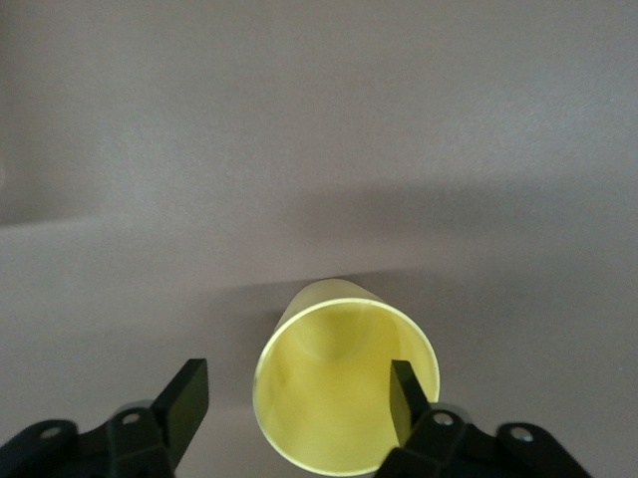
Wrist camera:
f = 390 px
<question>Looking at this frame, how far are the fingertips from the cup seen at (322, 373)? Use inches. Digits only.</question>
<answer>2.4</answer>
